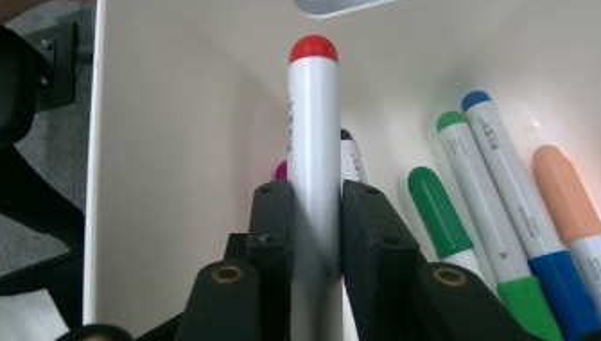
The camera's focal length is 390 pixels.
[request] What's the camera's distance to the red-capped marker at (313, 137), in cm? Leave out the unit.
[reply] 10.0
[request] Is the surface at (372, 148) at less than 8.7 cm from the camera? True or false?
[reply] False
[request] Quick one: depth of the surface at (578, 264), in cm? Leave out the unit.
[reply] 17.9
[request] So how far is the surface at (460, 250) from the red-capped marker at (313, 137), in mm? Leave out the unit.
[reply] 116
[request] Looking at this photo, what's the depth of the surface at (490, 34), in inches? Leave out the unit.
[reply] 7.1
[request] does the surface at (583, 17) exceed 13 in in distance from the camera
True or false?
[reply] False
